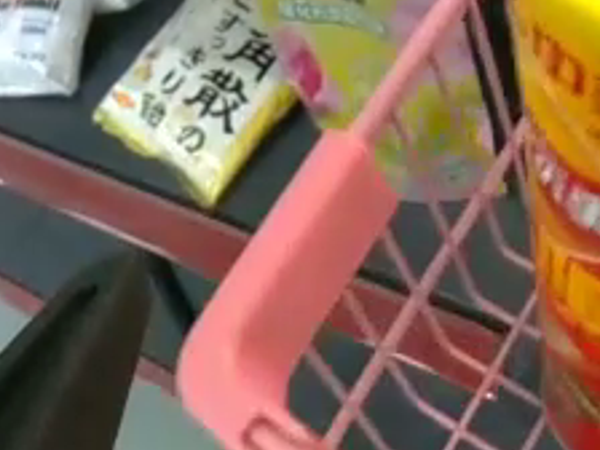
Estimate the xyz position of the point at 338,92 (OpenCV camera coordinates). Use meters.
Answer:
(0.020, -0.065, 0.448)

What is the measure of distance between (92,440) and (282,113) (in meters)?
0.45

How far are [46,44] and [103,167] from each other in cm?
11.2

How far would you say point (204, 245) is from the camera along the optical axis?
546 millimetres

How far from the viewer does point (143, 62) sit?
0.59 metres

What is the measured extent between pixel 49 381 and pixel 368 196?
0.14m

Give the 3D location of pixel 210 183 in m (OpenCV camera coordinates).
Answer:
(-0.052, -0.022, 0.529)

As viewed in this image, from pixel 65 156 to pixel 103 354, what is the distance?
537mm

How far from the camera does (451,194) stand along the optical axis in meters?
0.46

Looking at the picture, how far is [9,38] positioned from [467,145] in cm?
38.5

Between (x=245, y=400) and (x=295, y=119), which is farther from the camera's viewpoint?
(x=295, y=119)

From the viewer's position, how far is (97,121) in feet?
1.99

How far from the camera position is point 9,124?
661 mm

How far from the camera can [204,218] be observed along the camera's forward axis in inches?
20.97

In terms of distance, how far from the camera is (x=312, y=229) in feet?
0.69

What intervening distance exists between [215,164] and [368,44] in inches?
6.17

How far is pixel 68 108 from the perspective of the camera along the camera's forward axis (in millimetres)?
637

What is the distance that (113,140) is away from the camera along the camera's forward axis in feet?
1.97

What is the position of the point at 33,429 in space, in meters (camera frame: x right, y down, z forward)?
(-0.025, 0.020, 0.087)
